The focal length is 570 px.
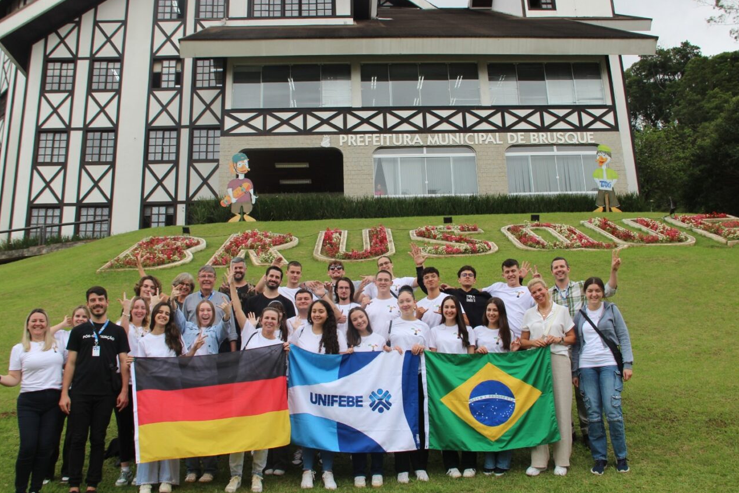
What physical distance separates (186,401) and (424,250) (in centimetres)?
1115

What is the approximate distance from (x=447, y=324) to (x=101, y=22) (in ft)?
103

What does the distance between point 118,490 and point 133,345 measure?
1.52m

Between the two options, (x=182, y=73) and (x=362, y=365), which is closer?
(x=362, y=365)

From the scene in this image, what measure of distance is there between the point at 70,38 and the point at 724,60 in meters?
50.5

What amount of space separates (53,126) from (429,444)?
1191 inches

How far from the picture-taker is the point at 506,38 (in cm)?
2718

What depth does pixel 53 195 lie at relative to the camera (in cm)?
2920

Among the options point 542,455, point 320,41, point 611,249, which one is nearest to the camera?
point 542,455

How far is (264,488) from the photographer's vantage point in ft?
19.6

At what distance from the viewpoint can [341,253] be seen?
16471 millimetres

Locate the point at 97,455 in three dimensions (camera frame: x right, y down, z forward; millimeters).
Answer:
(-2762, 2121, 5826)

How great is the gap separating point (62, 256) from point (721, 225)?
850 inches

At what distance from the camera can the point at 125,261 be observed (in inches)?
643

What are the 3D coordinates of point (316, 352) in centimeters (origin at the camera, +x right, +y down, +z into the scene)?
(-61, 122, 658)

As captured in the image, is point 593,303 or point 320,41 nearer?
point 593,303

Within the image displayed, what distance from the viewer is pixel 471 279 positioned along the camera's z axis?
7467mm

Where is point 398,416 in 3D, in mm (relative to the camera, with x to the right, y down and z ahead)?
(331, 1905, 6456)

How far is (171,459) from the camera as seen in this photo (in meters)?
6.06

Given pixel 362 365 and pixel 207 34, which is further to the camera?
pixel 207 34

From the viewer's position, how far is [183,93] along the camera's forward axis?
98.8 feet

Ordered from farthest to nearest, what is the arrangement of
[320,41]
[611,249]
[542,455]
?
[320,41]
[611,249]
[542,455]

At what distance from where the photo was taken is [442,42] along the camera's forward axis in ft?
89.2
